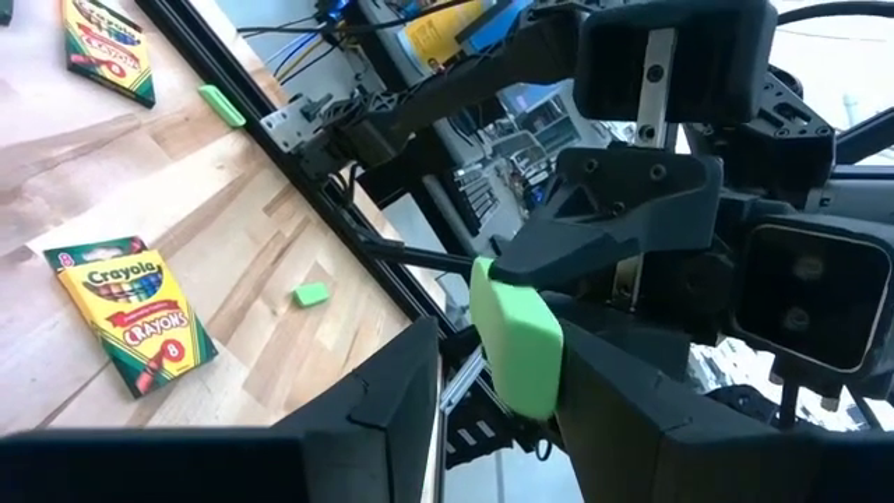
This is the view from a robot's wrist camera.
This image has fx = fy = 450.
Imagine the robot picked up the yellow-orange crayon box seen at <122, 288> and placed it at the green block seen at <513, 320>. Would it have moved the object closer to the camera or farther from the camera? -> closer
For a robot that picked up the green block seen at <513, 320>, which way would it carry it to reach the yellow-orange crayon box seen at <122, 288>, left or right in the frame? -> left
